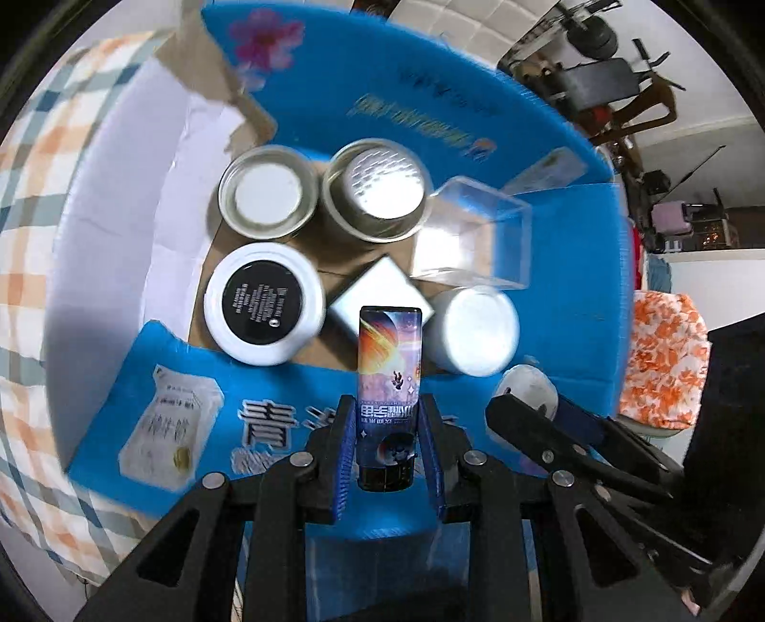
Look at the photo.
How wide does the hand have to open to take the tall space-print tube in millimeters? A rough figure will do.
22 millimeters

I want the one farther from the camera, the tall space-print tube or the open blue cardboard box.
the open blue cardboard box

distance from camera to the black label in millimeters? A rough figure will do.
157 millimeters

